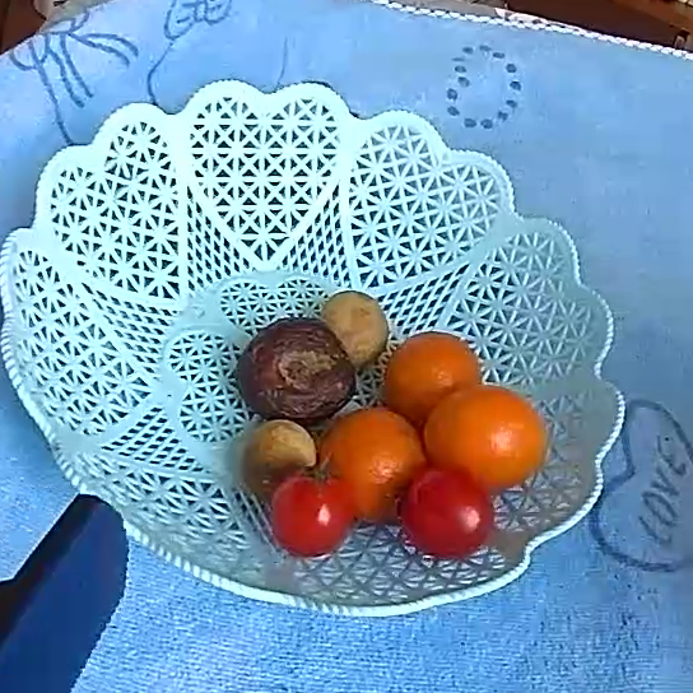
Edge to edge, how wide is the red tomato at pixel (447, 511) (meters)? 0.03 m
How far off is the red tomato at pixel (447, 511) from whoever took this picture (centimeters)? 23 cm
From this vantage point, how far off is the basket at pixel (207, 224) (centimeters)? 32 cm
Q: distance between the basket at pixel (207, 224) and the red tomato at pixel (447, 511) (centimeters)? 16 cm
